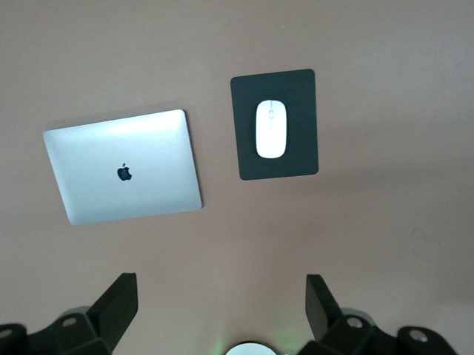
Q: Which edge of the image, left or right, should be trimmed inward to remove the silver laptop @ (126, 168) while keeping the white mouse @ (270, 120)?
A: left
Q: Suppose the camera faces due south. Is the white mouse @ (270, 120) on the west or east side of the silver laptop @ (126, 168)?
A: west
